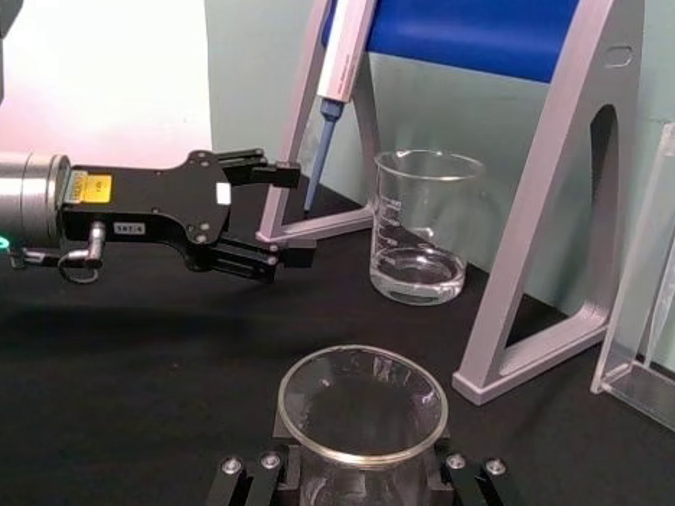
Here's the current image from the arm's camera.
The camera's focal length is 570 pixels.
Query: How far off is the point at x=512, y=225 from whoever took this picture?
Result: 35.3cm
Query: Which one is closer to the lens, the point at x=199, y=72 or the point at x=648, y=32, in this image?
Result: the point at x=648, y=32
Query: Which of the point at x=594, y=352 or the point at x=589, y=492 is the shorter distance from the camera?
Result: the point at x=589, y=492
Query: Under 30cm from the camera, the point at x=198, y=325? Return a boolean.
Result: false
